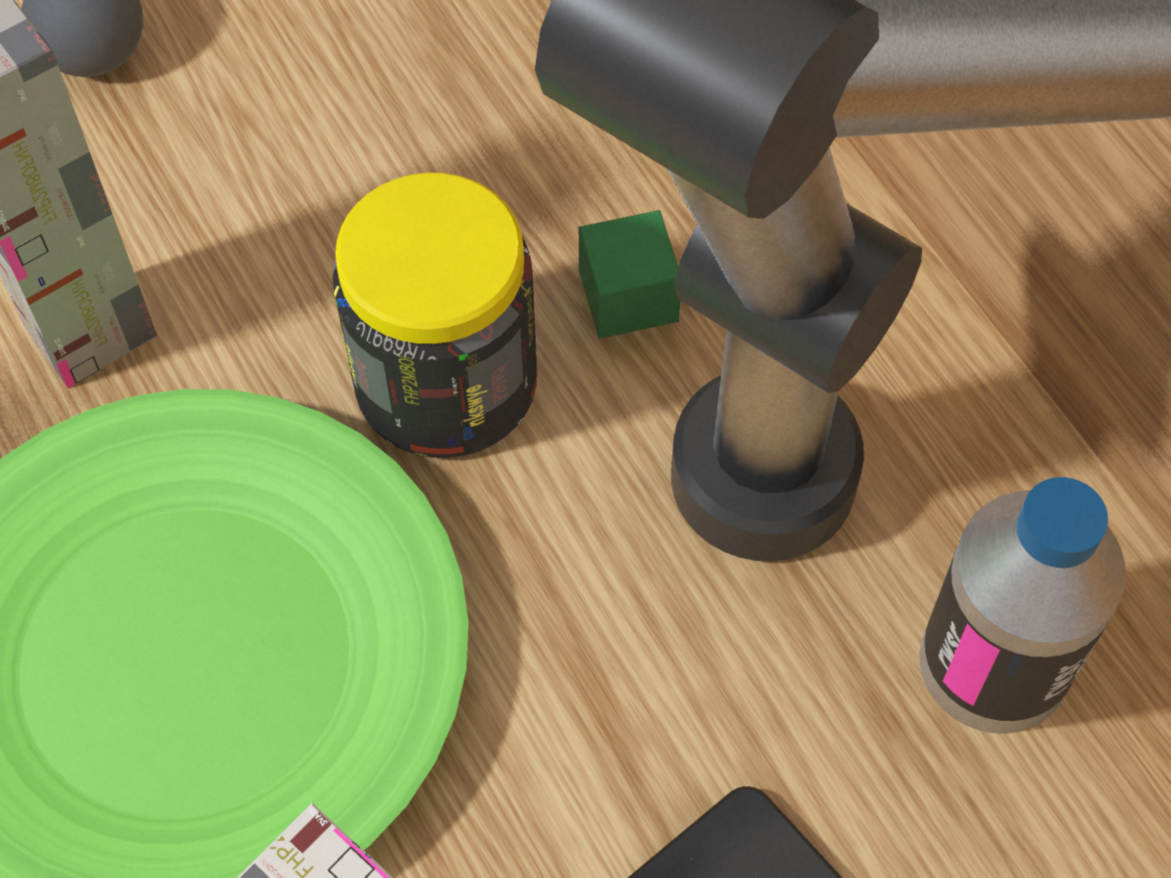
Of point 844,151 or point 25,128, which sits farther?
point 844,151

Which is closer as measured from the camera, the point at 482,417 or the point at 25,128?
the point at 25,128

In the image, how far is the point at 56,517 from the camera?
0.854 metres

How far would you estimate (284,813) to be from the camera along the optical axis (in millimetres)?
793

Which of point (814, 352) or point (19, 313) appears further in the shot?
point (19, 313)

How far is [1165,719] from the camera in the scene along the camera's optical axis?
0.821 meters

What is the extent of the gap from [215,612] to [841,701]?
26.4 cm

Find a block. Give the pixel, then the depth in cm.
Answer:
(628, 273), 87.9 cm

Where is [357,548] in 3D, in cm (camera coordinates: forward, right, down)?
(84.7, -9.7, 4.7)

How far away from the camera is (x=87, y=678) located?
825 mm

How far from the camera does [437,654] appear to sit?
2.676 ft

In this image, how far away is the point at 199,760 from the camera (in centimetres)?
80.9

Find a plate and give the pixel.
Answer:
(214,636)

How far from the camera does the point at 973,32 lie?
1.786 ft

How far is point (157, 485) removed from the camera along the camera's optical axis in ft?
2.832

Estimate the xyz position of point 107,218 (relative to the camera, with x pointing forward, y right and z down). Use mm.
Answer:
(821, -197, -91)

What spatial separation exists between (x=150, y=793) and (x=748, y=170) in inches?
16.90

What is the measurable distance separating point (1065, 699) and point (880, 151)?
0.893 feet

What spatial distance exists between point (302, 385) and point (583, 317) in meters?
0.131
